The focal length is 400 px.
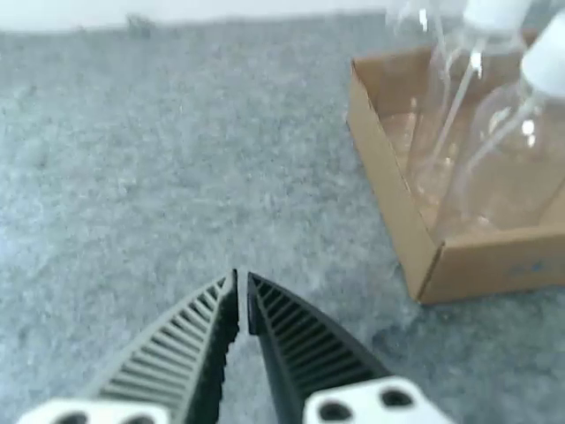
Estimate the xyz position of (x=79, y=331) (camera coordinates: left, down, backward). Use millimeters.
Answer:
(103, 60, -204)

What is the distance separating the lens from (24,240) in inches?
9.66

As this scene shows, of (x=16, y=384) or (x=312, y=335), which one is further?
(x=16, y=384)

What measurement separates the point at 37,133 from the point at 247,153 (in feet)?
0.575

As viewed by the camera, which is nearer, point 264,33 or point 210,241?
point 210,241

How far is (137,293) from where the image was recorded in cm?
21.4

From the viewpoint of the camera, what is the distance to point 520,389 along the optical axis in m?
0.170

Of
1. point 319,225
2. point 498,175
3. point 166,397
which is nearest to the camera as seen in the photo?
point 166,397

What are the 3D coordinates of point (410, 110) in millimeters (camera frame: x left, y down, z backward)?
(-90, -72, -278)

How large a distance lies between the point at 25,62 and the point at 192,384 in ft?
1.424

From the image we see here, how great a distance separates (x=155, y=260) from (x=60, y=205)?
0.088 m

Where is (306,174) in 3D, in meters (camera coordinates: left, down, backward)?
(-0.017, -0.026, -0.258)

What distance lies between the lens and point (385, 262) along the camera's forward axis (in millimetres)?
212

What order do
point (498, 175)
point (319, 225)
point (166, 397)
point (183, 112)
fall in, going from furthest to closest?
point (183, 112) > point (319, 225) > point (498, 175) > point (166, 397)

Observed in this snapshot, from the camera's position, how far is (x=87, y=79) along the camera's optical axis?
36.4 centimetres

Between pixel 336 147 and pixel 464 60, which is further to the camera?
pixel 336 147

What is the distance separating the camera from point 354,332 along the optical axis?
0.190 metres

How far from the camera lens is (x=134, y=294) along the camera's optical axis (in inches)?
8.42

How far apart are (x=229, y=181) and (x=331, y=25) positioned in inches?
8.64

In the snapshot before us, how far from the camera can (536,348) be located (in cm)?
18.1

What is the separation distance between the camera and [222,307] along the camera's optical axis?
110 mm

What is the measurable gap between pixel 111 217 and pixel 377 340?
0.569ft

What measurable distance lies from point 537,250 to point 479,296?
43 mm
